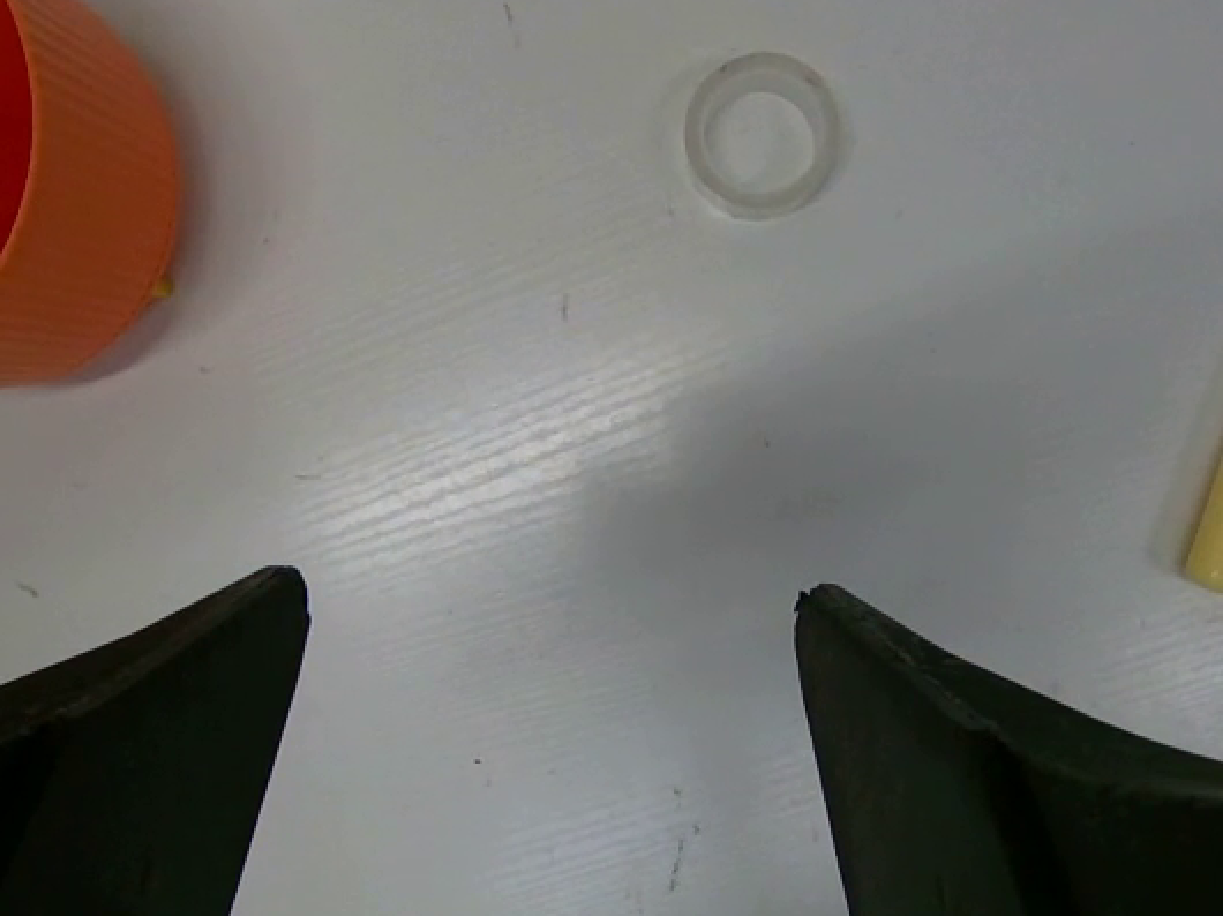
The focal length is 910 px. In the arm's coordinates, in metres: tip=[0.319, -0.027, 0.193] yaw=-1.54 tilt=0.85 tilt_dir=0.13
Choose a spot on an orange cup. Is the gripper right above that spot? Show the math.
Orange cup: pixel (72, 185)
Going straight down, the gripper lands at: (625, 524)
Offset right in the image ≈ -0.155 m
Offset up in the image ≈ 0.103 m
Image right, in the arm's axes = (cos(yaw), sin(yaw)) = (cos(-1.54), sin(-1.54)) = (0.031, -1.000)
Image up, in the arm's axes = (-sin(yaw), cos(yaw)) = (1.000, 0.031)
Move = offset right × image right + offset up × image up = -0.155 × (0.031, -1.000) + 0.103 × (1.000, 0.031) = (0.098, 0.158) m
Goal = tip + move = (0.319, -0.027) + (0.098, 0.158) = (0.417, 0.131) m
Length of the move = √(0.098² + 0.158²) = 0.186 m
Lined up (within 0.02 m)? 0.186 ≥ 0.02, so no
